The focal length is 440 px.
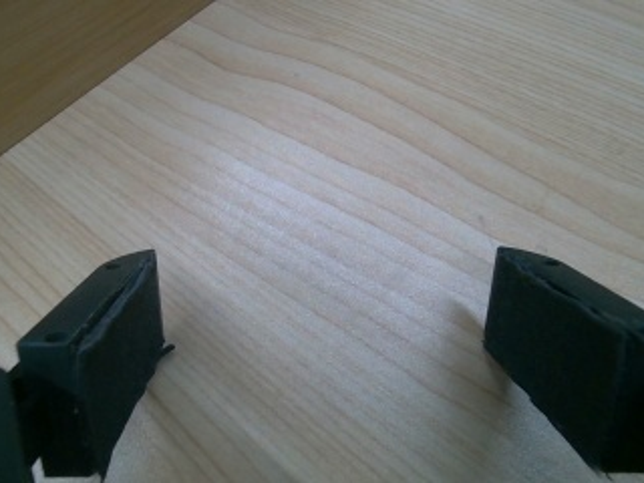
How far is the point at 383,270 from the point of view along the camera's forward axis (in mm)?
112

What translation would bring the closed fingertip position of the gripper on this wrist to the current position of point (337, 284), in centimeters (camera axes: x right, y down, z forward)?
(0.4, 0.4, -0.3)

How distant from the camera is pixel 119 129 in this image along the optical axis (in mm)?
130

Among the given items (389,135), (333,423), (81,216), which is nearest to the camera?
(333,423)

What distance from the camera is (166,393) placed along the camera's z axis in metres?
0.093

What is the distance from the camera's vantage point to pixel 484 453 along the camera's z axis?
0.093m

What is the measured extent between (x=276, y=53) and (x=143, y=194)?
7.1cm

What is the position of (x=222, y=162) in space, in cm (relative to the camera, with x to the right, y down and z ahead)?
(-2.9, -2.3, 12.6)

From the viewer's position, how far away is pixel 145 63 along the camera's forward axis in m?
0.145

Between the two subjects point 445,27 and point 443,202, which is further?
point 445,27

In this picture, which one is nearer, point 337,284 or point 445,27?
point 337,284

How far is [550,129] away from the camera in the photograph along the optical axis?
140 mm

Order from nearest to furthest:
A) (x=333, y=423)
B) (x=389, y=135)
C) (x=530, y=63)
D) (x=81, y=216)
(x=333, y=423)
(x=81, y=216)
(x=389, y=135)
(x=530, y=63)

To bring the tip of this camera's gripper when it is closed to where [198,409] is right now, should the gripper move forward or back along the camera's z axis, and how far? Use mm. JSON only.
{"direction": "back", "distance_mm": 20}

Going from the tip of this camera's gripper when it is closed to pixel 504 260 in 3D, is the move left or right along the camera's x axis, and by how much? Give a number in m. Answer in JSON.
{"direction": "right", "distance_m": 0.035}

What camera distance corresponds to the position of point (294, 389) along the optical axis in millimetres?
96

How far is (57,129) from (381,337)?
0.374ft

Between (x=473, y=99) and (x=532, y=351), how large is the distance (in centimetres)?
9.3

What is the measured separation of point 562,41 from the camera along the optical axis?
0.162 meters

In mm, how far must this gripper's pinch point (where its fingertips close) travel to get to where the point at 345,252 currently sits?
8

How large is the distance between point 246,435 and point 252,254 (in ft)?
0.141

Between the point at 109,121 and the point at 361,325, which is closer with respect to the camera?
the point at 361,325

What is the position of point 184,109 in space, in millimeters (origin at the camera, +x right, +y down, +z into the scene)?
(-44, -42, 136)

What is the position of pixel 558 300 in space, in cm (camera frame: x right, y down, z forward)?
(3.7, 0.9, 7.2)

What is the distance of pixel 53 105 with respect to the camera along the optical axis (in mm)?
128

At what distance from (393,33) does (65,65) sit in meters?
0.111
